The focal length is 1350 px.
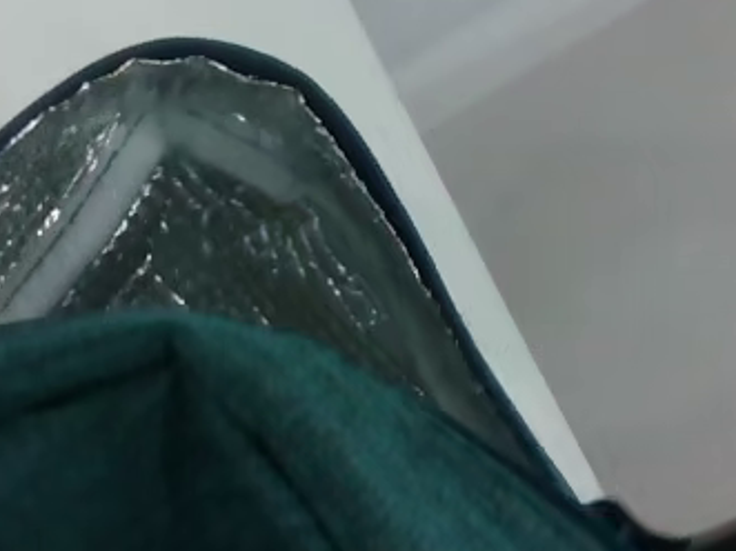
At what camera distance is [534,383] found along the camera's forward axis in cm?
83.6

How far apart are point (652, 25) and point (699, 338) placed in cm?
35.9

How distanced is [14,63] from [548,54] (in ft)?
3.74

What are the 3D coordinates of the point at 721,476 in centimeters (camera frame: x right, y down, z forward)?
(40.8, 23.5, 162.2)

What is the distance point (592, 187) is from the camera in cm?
159.7

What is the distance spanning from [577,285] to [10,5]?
1186mm

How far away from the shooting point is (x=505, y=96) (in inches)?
63.24

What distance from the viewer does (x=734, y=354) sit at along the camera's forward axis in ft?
5.22

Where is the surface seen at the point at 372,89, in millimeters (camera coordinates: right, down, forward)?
(2, -112, 826)

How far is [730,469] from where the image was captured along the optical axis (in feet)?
5.31

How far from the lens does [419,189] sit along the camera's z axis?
32.04 inches

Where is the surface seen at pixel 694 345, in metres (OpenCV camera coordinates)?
(0.372, 0.081, 1.600)

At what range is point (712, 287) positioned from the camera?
1.58 meters

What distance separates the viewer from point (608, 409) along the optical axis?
1645 millimetres

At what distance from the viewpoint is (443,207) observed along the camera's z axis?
83.5cm
